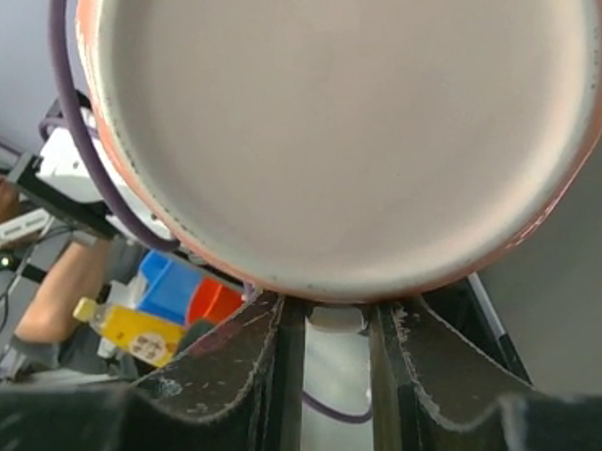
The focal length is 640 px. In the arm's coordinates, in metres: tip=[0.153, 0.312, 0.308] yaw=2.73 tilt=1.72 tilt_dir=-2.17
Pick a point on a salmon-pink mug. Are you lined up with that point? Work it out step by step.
Salmon-pink mug: pixel (349, 10)
Spot straight below the gripper: below the image
Error right in the image ~ 0.052 m
Error up in the image ~ -0.015 m (as if seen from straight overhead; perspective puts the point's pixel above the landing spot)
Image right, in the arm's axes = (cos(yaw), sin(yaw)) = (cos(2.73), sin(2.73)) = (-0.916, 0.400)
Image up, in the arm's axes = (-sin(yaw), cos(yaw)) = (-0.400, -0.916)
Move = error right * image right + error up * image up = 0.052 * (-0.916, 0.400) + (-0.015) * (-0.400, -0.916) = (-0.042, 0.035) m
Target = tip + move = (0.153, 0.312) + (-0.042, 0.035) = (0.111, 0.347) m
Distance to move = sqrt((-0.042)**2 + 0.035**2) = 0.055 m
Lined up (within 0.02 m)? 0.055 >= 0.02, so no
